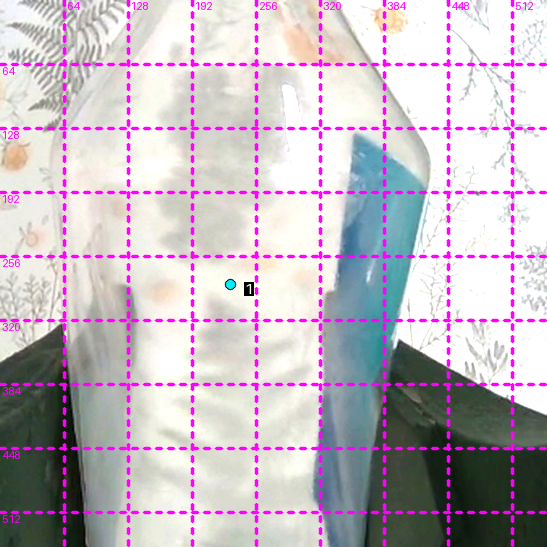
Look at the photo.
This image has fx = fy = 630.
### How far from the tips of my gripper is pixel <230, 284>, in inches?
That's about 2.8 inches.

